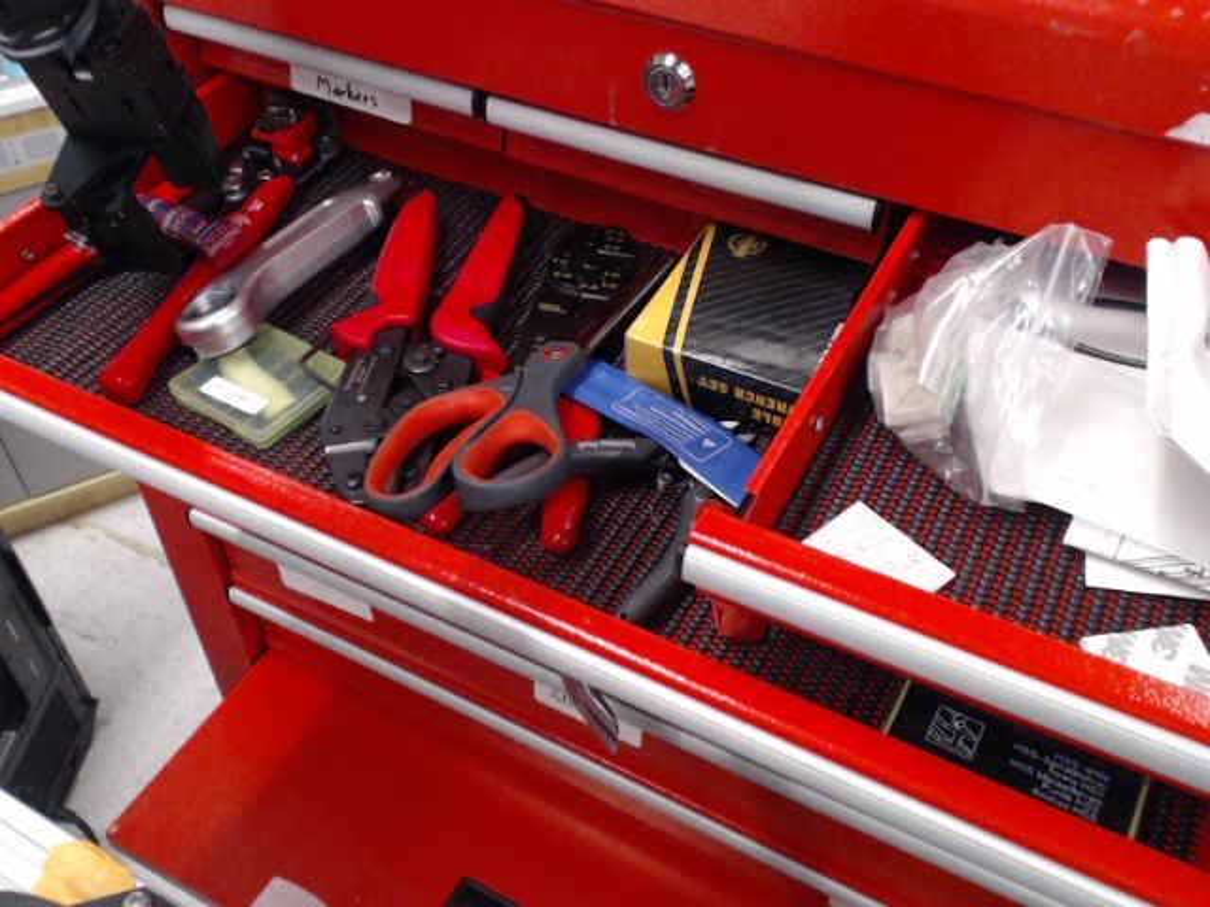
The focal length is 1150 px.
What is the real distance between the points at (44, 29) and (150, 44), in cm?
3.6
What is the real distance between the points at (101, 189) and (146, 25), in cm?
6.7
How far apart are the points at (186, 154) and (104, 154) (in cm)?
6.7
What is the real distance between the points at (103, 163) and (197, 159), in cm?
7.2
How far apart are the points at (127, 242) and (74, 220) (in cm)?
2.4
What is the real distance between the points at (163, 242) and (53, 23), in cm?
9.5
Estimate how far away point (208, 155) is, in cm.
50.8
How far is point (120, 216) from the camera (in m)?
0.453
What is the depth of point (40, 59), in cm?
41.5
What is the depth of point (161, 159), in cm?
51.5
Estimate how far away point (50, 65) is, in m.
0.423
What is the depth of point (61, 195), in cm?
43.5
